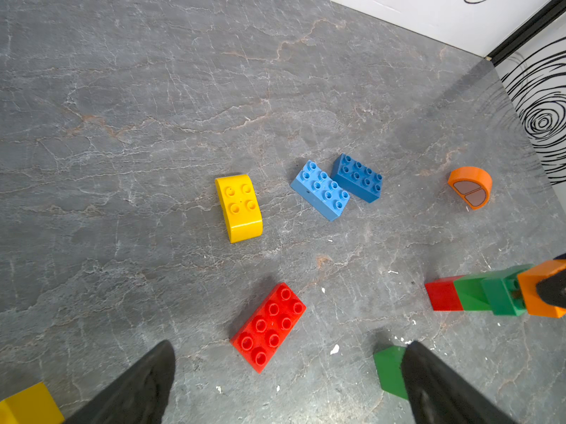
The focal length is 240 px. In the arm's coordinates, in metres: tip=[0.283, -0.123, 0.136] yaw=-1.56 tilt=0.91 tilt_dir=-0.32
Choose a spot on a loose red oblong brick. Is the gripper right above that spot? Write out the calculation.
Loose red oblong brick: at (269, 326)
Spot straight below the gripper: (237, 331)
Error right in the picture ≈ 0.026 m
Error up in the picture ≈ 0.004 m
Picture right, in the arm's axes = (cos(yaw), sin(yaw)) = (cos(-1.56), sin(-1.56)) = (0.011, -1.000)
Picture up, in the arm's axes = (-sin(yaw), cos(yaw)) = (1.000, 0.011)
Move = error right · picture right + error up · picture up = 0.026 · (0.011, -1.000) + 0.004 · (1.000, 0.011) = (0.004, -0.026) m
Goal = tip + move = (0.283, -0.123) + (0.004, -0.026) = (0.287, -0.149) m
Distance to move = √(0.004² + (-0.026)²) = 0.026 m
Lined up (within 0.02 m)? 0.026 ≥ 0.02, so no
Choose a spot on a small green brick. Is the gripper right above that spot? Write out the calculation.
Small green brick: at (388, 371)
Spot straight below the gripper: (237, 331)
Error right in the picture ≈ 0.149 m
Error up in the picture ≈ -0.037 m
Picture right, in the arm's axes = (cos(yaw), sin(yaw)) = (cos(-1.56), sin(-1.56)) = (0.011, -1.000)
Picture up, in the arm's axes = (-sin(yaw), cos(yaw)) = (1.000, 0.011)
Move = error right · picture right + error up · picture up = 0.149 · (0.011, -1.000) + (-0.037) · (1.000, 0.011) = (-0.035, -0.149) m
Goal = tip + move = (0.283, -0.123) + (-0.035, -0.149) = (0.248, -0.272) m
Distance to move = √((-0.035)² + (-0.149)²) = 0.153 m
Lined up (within 0.02 m)? 0.153 ≥ 0.02, so no
